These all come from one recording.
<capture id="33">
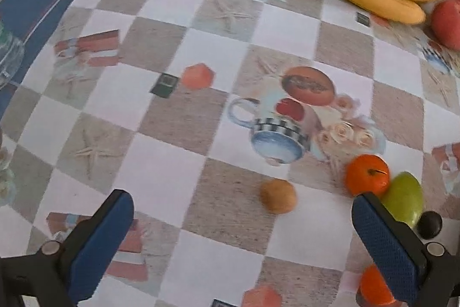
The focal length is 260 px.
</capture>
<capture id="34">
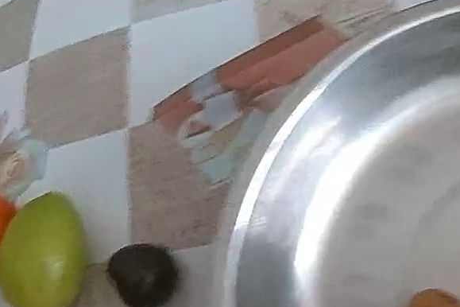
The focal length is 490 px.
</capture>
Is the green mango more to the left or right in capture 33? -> right
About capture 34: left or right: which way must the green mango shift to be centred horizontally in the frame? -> right
